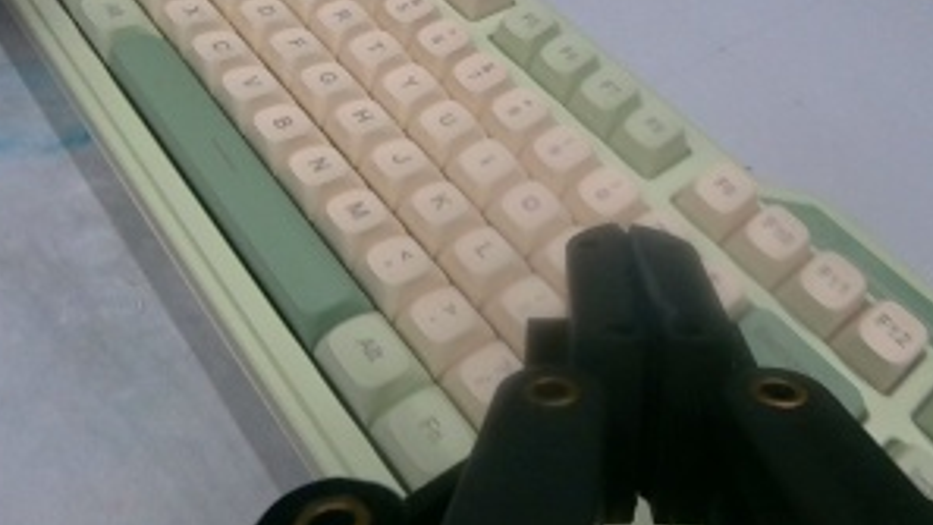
**Question:** Find the distance between the keyboard located at (372, 130) and the green space bar located at (312, 287). Use metres. Number only.
**Answer:** 0.053

**Question:** I'm about to grab the green space bar. How wide is it? Use metres. Number only.
**Answer:** 0.017

**Question:** I want to know how far the green space bar is from the camera. Use metres. Number only.
**Answer:** 0.160

